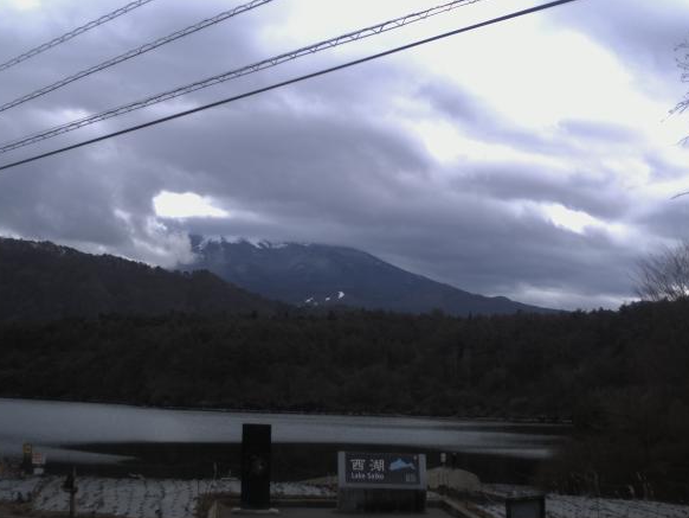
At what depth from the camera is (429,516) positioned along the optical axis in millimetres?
24771

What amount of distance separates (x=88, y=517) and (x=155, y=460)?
3840cm

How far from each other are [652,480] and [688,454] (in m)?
1.95

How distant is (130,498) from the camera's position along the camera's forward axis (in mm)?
26693

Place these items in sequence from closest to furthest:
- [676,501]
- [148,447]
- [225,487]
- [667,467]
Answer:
[225,487], [676,501], [667,467], [148,447]

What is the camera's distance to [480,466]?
208ft

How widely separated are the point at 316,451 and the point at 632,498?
1395 inches

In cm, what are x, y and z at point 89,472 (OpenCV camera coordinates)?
(-1195, 998, 4724)

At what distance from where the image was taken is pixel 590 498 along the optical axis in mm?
33873

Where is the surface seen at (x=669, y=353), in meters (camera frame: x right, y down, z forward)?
(18.74, 5.46, 58.17)

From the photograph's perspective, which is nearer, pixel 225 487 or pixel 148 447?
pixel 225 487

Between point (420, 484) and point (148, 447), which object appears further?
point (148, 447)

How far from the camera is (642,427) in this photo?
44.8m

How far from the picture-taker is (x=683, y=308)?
186ft

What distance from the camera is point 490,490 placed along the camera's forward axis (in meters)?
39.3

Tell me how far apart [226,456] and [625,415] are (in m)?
27.0

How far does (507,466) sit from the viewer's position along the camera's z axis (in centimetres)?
6438

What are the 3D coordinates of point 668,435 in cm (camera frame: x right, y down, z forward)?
(1407, 766, 4381)

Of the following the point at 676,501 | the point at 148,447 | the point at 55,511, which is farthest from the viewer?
the point at 148,447

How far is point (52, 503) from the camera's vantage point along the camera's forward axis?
81.5 feet

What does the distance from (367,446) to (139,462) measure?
22514 mm

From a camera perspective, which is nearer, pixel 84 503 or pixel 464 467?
pixel 84 503

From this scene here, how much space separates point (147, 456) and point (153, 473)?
550 inches
